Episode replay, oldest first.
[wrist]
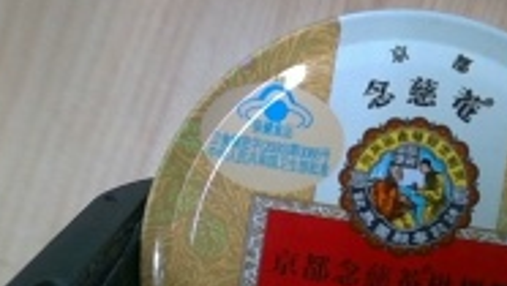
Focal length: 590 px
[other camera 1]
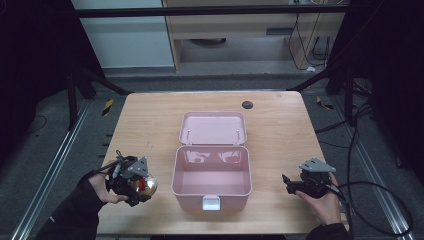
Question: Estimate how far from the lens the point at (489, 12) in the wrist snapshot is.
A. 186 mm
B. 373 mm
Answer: A

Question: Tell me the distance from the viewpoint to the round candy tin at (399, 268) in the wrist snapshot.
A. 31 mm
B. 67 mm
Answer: B

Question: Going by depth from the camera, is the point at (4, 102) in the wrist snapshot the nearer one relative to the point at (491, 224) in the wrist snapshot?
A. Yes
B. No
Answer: B

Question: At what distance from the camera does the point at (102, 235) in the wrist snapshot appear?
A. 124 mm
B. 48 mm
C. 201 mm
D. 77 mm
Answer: D

